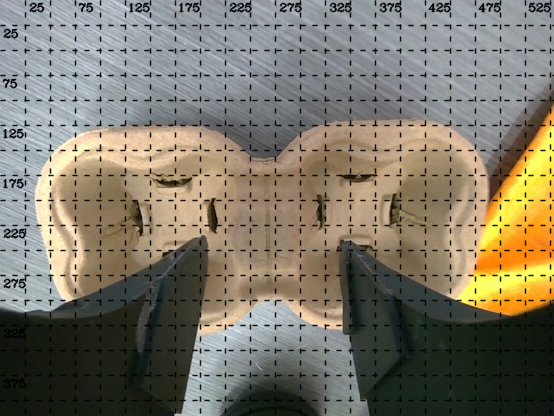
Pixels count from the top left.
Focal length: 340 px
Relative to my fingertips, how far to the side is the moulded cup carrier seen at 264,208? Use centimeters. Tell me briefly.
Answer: Looks like 0.4 cm left.
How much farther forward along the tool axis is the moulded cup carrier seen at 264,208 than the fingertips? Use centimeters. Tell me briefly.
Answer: 1.9 cm from the fingertips.
